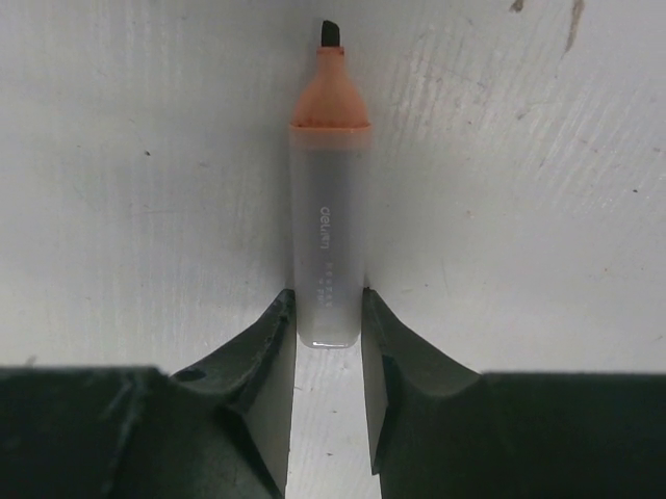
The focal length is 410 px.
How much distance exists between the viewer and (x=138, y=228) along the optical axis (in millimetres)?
138

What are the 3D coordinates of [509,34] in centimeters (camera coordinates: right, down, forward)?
(4.8, -6.0, 11.1)

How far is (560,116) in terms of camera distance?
0.12m

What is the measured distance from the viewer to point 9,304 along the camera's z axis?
15.3 cm

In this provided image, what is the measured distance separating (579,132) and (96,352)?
19.4 cm

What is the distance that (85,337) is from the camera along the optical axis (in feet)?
0.53

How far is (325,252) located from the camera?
0.13 m

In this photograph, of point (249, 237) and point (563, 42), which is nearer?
point (563, 42)

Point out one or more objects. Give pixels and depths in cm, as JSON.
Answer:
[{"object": "pale-barrelled marker", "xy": [328, 208], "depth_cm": 12.1}]

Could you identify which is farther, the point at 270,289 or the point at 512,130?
the point at 270,289

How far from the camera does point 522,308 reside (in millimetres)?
153

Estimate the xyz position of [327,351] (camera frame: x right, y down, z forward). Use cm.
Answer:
(-0.3, 4.0, 16.3)

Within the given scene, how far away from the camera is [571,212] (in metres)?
0.14

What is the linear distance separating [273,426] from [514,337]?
0.12 m

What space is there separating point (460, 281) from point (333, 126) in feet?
0.24

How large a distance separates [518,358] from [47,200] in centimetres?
18.4

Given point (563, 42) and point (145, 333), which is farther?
point (145, 333)

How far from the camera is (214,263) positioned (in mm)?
145
